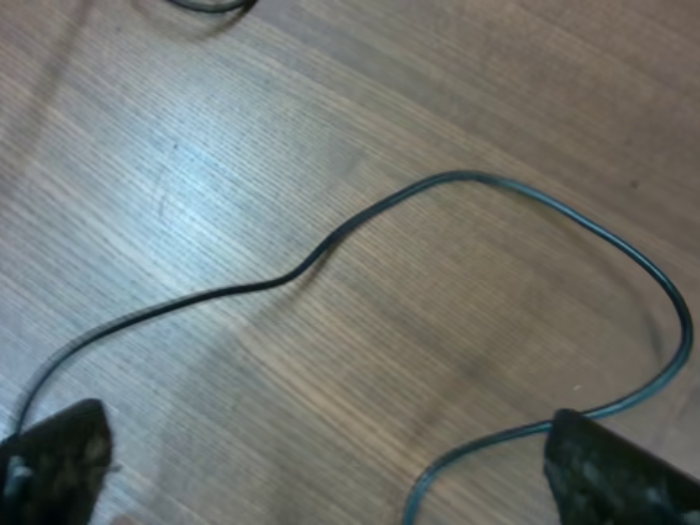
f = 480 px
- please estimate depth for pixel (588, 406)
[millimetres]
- 193 mm
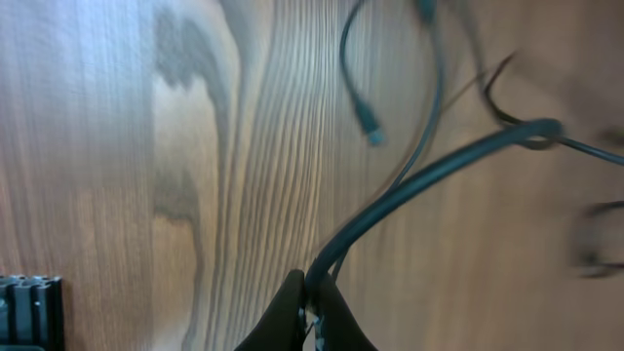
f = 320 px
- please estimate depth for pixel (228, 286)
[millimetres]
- 303 mm
